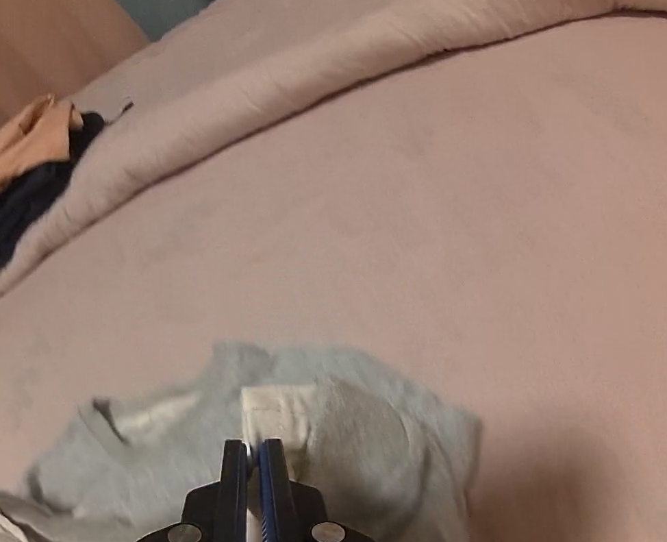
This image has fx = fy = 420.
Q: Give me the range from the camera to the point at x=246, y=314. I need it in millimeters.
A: 277
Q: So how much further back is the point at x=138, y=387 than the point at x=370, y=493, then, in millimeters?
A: 129
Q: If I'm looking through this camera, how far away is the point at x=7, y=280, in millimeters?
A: 543
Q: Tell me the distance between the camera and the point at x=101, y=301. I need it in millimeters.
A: 381
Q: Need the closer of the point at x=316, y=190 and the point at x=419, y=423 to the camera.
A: point at x=419, y=423
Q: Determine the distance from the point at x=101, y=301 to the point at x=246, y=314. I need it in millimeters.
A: 204
